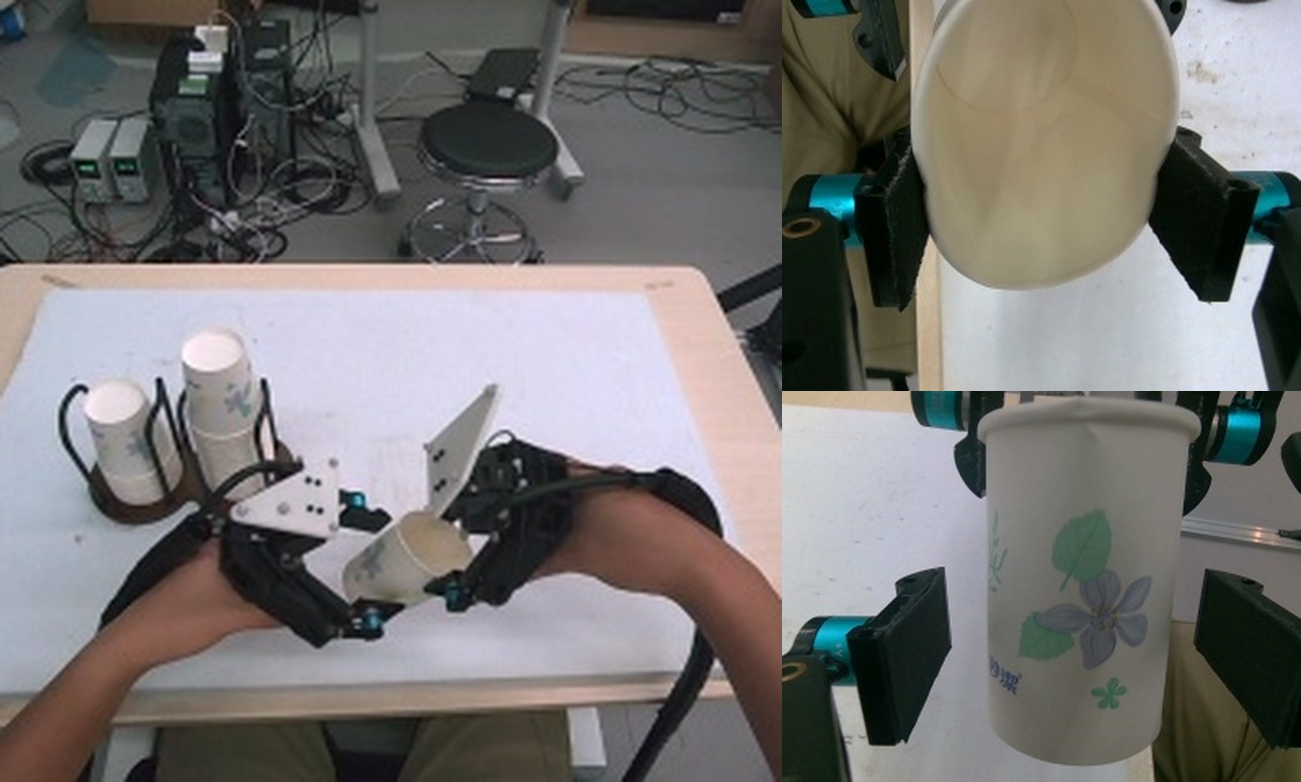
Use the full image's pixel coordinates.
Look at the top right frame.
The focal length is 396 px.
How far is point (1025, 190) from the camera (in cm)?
11.5
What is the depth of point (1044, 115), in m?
0.129
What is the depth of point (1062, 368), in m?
0.238
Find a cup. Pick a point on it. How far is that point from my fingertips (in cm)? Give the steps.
Where the fingertips would meet: pixel (1037, 195), depth: about 11.2 cm
Cup: pixel (1044, 126), depth: about 12.8 cm
Forward = object depth - fingertip depth = 12.8 - 11.2 = 1.6 cm
Right of the fingertips: about 0.3 cm
Down from the fingertips: about -2.1 cm
Distance = sqrt(forward^2 + right^2 + down^2) = sqrt(1.6^2 + 0.3^2 + (-2.1)^2) = 2.7 cm
